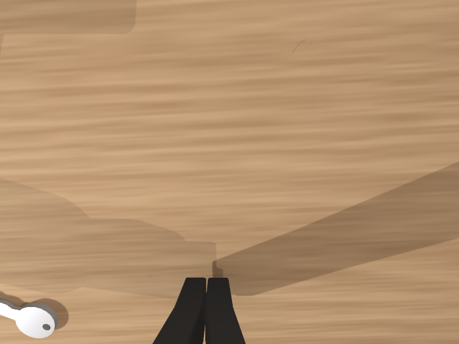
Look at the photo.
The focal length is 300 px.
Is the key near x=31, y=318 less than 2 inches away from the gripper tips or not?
no

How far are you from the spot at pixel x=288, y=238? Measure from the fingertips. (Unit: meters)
around 0.05 meters

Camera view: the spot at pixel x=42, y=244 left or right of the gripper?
left

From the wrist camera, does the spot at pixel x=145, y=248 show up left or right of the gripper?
left

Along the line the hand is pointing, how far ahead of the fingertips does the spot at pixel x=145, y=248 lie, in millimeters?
around 6 millimeters

